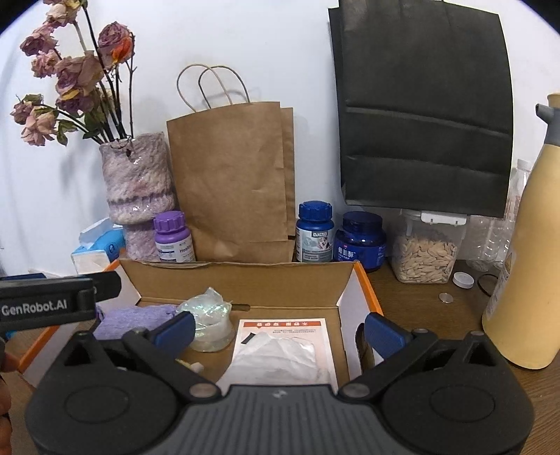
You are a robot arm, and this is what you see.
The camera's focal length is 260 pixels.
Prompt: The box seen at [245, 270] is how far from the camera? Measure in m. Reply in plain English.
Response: Somewhere near 0.312 m.

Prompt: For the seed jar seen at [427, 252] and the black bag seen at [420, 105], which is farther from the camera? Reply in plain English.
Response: The seed jar is deeper.

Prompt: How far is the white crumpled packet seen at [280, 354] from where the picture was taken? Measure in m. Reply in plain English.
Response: 0.223 m, roughly.

